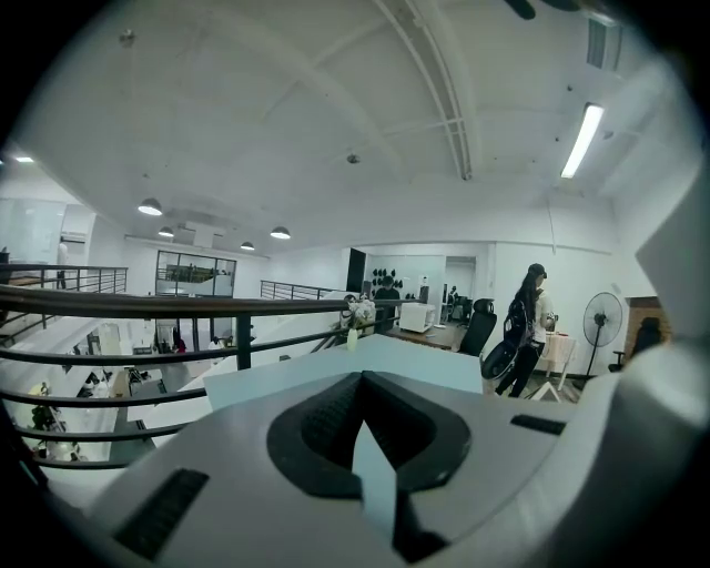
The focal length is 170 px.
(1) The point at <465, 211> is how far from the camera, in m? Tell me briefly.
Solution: The distance between the lens and the point at <465, 211> is 2.47 metres.
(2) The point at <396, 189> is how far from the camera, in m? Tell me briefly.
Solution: The distance between the lens and the point at <396, 189> is 3.23 metres.
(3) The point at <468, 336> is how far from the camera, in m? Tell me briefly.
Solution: The distance between the lens and the point at <468, 336> is 1.63 metres.
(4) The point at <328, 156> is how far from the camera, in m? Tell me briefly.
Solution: The distance between the lens and the point at <328, 156> is 2.68 metres.
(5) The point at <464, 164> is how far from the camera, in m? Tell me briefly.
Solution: The distance between the lens and the point at <464, 164> is 2.09 metres.
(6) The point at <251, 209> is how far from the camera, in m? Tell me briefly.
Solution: The distance between the lens and the point at <251, 209> is 4.42 metres.
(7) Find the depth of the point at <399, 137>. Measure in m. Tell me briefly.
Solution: The distance between the lens and the point at <399, 137> is 2.10 metres.
